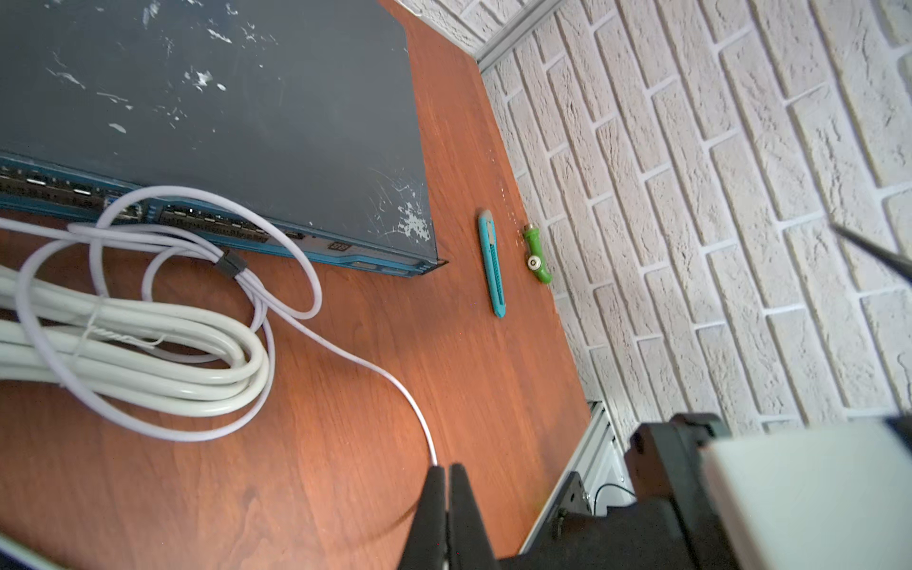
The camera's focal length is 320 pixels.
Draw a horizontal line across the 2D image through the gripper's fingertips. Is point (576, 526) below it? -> yes
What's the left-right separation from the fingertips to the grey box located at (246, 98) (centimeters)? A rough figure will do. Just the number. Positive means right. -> -13
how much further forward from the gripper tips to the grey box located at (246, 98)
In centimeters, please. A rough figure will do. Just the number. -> 17
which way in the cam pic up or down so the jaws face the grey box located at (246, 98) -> up
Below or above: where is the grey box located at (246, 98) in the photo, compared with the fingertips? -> above
